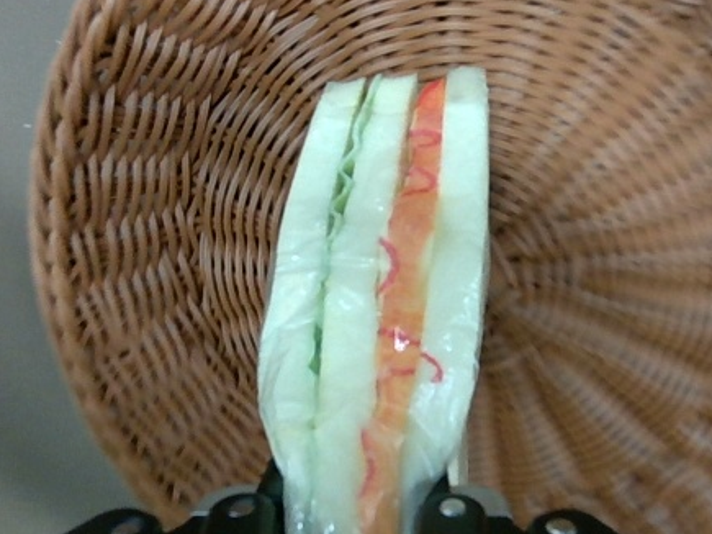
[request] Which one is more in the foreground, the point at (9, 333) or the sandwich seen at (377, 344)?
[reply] Of the sandwich seen at (377, 344) and the point at (9, 333), the one nearer the lens is the sandwich seen at (377, 344).
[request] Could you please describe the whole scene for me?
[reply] A sandwich in clear plastic wrap, with pale bread, a green leafy layer and an orange-red filling, is seen from above against a round brown wicker basket. Black gripper parts with metal screws are visible at the bottom edge, on either side of the sandwich. A plain grey surface shows at the left, outside the basket.
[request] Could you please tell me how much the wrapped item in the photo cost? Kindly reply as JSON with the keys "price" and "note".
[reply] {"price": null, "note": "The price can't be determined from the photo, as no price label is visible."}
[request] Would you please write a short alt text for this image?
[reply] A plastic-wrapped sandwich held by a gripper over a woven wicker basket.
